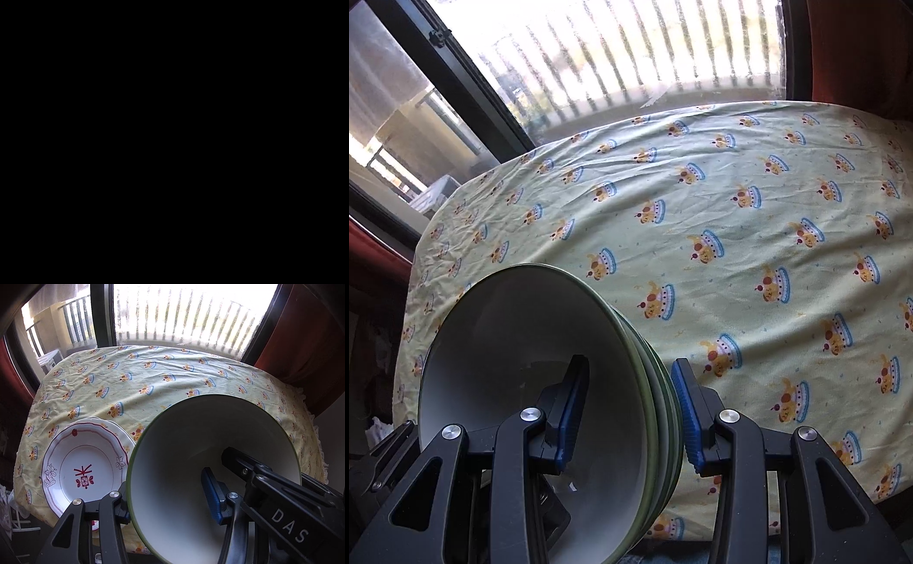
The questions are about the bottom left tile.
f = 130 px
how far apart the plates seen at x=86, y=467 and the tablecloth seen at x=172, y=381
a) 28.5 cm
b) 13.3 cm
a)
What is the depth separation between the plates seen at x=86, y=467 and the tablecloth seen at x=172, y=381, the farther of the two?
a) 30.0 cm
b) 134.0 cm
c) 14.2 cm
d) 63.4 cm
c)
Can you tell how far the surface at x=179, y=497 is from the camera?
a) 45.0 cm
b) 21.8 cm
c) 10.6 cm
d) 5.1 cm
c)
The surface at x=73, y=434 is less than 29 cm from camera, true?
a) Yes
b) No
a)
For this image, determine the depth of the surface at x=121, y=404.
a) 27.0 cm
b) 43.3 cm
c) 16.8 cm
a)
I'd like the distance from the camera to the surface at x=167, y=424.
a) 16.9 cm
b) 31.2 cm
c) 9.1 cm
c)
Need depth of the surface at x=84, y=504 from the camera.
a) 12.4 cm
b) 6.4 cm
c) 23.8 cm
b)
For the log: distance between the surface at x=84, y=504 and the surface at x=124, y=490?
a) 23.2 cm
b) 11.9 cm
c) 3.1 cm
d) 6.1 cm
c)
